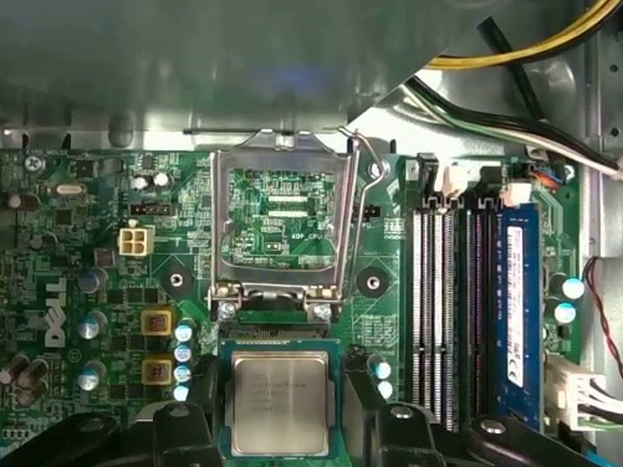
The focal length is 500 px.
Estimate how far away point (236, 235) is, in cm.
18.9
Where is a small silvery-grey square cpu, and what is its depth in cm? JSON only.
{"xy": [279, 385], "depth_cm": 14.9}
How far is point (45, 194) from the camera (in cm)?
19.0
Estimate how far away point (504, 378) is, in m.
0.173
